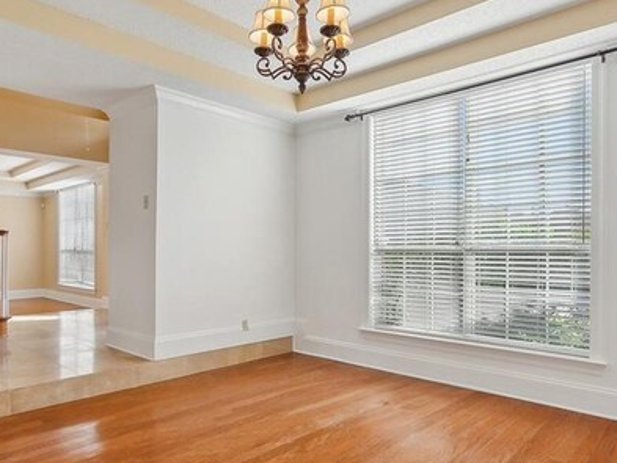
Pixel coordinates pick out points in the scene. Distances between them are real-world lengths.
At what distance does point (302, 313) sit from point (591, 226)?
3.08 metres

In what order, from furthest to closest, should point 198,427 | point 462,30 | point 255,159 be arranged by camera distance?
1. point 255,159
2. point 462,30
3. point 198,427

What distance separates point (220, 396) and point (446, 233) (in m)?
2.49

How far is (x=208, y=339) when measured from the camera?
4.63 meters

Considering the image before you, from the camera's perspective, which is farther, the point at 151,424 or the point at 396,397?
the point at 396,397

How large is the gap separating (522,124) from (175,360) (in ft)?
12.0

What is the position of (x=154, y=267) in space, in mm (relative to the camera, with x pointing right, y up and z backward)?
(-1445, -345, -4292)

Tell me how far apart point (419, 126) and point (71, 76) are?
3146 millimetres

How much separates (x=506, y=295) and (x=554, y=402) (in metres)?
0.89

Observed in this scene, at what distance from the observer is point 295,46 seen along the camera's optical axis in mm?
2698

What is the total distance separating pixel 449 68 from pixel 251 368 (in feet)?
10.9

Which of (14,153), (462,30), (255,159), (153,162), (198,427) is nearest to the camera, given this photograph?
(198,427)

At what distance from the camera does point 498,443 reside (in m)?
2.89

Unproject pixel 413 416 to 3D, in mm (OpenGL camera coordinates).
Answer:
(759, -1350, -3342)

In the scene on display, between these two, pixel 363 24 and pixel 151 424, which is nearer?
pixel 151 424

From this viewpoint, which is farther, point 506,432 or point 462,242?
point 462,242

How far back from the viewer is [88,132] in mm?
7078

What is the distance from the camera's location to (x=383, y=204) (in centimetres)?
487

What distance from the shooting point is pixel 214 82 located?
14.0ft

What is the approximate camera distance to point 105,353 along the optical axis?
439 centimetres

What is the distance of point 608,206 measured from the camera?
3.48 meters

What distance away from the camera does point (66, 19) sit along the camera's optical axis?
129 inches

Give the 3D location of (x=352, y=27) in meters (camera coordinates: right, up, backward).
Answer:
(0.35, 1.64, -3.88)
